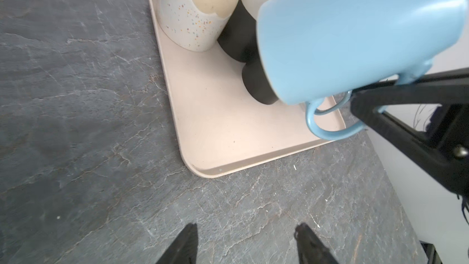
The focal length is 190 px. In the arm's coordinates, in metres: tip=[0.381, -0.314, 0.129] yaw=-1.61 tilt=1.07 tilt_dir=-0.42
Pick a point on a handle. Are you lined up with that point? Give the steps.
Handle: pixel (416, 71)
Where the gripper would land if it went straight down: (174, 233)
Gap right in the picture ≈ 0.077 m
Gap up in the picture ≈ 0.082 m
Picture right, in the arm's axes = (cos(yaw), sin(yaw)) = (cos(-1.61), sin(-1.61)) = (-0.039, -0.999)
Picture up, in the arm's axes = (-sin(yaw), cos(yaw)) = (0.999, -0.039)
Move = gap right × picture right + gap up × picture up = 0.077 × (-0.039, -0.999) + 0.082 × (0.999, -0.039) = (0.079, -0.080) m
Goal = tip + move = (0.381, -0.314) + (0.079, -0.080) = (0.460, -0.394) m
Distance to move = √(0.079² + (-0.080)²) = 0.112 m
Lined up (within 0.02 m)? 0.112 ≥ 0.02, so no
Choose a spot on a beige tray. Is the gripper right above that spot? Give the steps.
Beige tray: pixel (235, 133)
Where the gripper would land if it went straight down: (174, 233)
Gap right in the picture ≈ 0.063 m
Gap up in the picture ≈ 0.115 m
Picture right, in the arm's axes = (cos(yaw), sin(yaw)) = (cos(-1.61), sin(-1.61)) = (-0.039, -0.999)
Picture up, in the arm's axes = (-sin(yaw), cos(yaw)) = (0.999, -0.039)
Move = gap right × picture right + gap up × picture up = 0.063 × (-0.039, -0.999) + 0.115 × (0.999, -0.039) = (0.112, -0.067) m
Goal = tip + move = (0.381, -0.314) + (0.112, -0.067) = (0.493, -0.381) m
Distance to move = √(0.112² + (-0.067)²) = 0.131 m
Lined up (within 0.02 m)? 0.131 ≥ 0.02, so no
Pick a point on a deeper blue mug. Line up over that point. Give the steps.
Deeper blue mug: pixel (360, 25)
Where the gripper would land if it went straight down: (174, 233)
Gap right in the picture ≈ 0.030 m
Gap up in the picture ≈ 0.094 m
Picture right, in the arm's axes = (cos(yaw), sin(yaw)) = (cos(-1.61), sin(-1.61)) = (-0.039, -0.999)
Picture up, in the arm's axes = (-sin(yaw), cos(yaw)) = (0.999, -0.039)
Move = gap right × picture right + gap up × picture up = 0.030 × (-0.039, -0.999) + 0.094 × (0.999, -0.039) = (0.093, -0.034) m
Goal = tip + move = (0.381, -0.314) + (0.093, -0.034) = (0.474, -0.348) m
Distance to move = √(0.093² + (-0.034)²) = 0.099 m
Already lined up (within 0.02 m)? 0.099 ≥ 0.02, so no
